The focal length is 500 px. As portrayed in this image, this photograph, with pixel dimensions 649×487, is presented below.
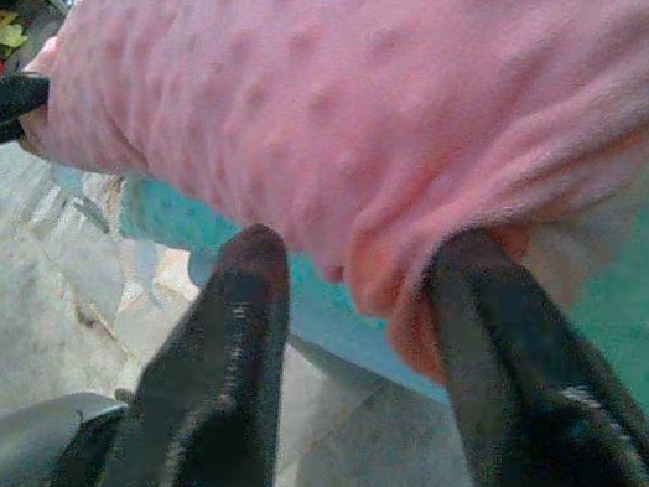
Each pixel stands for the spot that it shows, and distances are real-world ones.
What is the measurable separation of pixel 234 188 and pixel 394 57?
0.06m

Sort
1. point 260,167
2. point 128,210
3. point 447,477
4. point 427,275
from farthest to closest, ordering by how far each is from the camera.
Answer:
point 447,477 > point 128,210 > point 260,167 > point 427,275

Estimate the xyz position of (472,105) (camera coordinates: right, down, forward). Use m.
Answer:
(0.027, -0.025, 0.088)

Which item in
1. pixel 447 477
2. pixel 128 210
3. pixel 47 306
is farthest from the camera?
pixel 47 306

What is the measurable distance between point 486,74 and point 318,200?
4.2 cm

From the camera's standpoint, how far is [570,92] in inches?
3.23

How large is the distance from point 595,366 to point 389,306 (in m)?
0.04

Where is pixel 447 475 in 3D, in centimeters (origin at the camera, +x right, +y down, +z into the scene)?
(13.1, 24.5, 53.4)

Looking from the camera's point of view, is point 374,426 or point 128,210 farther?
point 374,426

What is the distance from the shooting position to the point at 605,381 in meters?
0.06

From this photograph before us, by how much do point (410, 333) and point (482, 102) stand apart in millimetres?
44

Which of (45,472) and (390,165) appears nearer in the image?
(390,165)

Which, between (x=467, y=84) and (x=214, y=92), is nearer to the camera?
(x=467, y=84)

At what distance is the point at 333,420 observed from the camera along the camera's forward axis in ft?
2.08

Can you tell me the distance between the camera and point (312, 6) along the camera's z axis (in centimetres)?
11.1

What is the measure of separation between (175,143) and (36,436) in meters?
0.27

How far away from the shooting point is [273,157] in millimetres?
118

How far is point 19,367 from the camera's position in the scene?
101.4 cm

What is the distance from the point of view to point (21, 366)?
101.1 centimetres

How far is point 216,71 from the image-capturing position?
136 millimetres

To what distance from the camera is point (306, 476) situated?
2.048 ft

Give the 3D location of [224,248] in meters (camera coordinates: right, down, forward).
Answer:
(-0.018, 0.001, 0.089)

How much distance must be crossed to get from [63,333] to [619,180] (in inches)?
42.39
